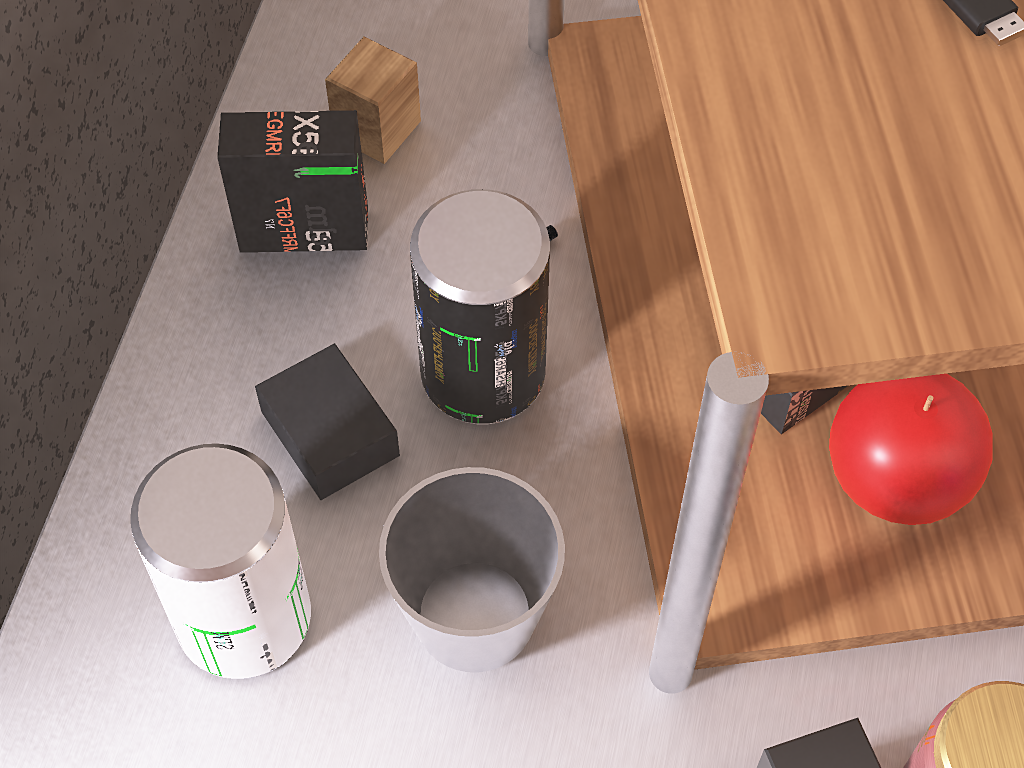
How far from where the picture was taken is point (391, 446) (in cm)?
86.4

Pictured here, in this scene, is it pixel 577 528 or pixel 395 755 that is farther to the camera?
pixel 577 528

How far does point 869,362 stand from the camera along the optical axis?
58.3 cm

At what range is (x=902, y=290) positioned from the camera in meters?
0.598

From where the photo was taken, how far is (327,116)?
2.894ft

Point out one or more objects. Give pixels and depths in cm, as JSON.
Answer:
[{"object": "box", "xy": [328, 421], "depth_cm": 85.6}]

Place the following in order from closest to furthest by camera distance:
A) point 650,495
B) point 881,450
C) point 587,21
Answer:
point 881,450, point 650,495, point 587,21

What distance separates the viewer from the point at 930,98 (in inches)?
25.28

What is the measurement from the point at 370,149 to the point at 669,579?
0.362m

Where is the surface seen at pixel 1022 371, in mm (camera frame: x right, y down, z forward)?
(266, -7, 888)

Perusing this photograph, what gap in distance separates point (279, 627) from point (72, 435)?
0.432m

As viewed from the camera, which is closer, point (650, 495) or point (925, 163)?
point (925, 163)

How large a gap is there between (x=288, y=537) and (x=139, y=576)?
13.4 cm

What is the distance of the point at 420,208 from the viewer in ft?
3.145

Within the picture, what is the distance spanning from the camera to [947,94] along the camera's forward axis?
643mm

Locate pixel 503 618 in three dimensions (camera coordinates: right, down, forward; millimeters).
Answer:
(-4, 114, 828)

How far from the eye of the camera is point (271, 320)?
920mm

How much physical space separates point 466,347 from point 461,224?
0.197ft
